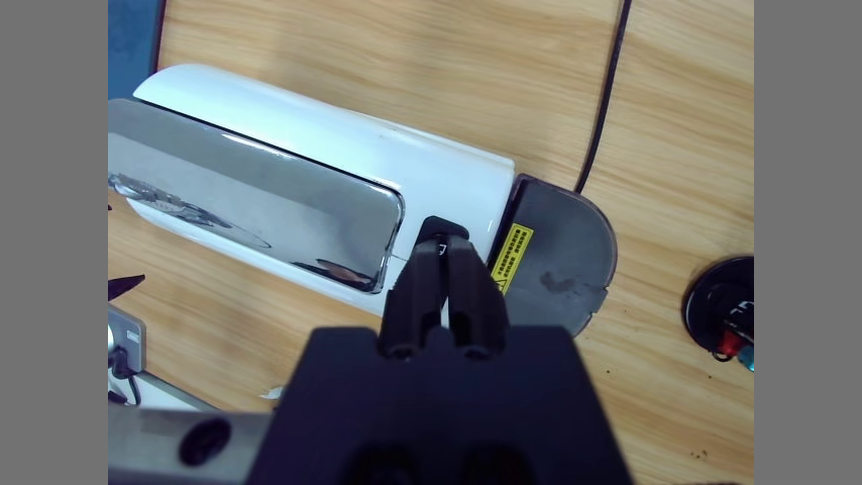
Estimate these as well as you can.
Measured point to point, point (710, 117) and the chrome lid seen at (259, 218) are 0.38 m apart.
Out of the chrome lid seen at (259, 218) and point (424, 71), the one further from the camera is point (424, 71).
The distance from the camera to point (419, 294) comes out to 0.08 m.
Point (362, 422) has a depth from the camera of 0.04 m.
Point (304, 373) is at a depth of 0.05 m.
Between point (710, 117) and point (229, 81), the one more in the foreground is point (229, 81).
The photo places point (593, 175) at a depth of 0.31 m.
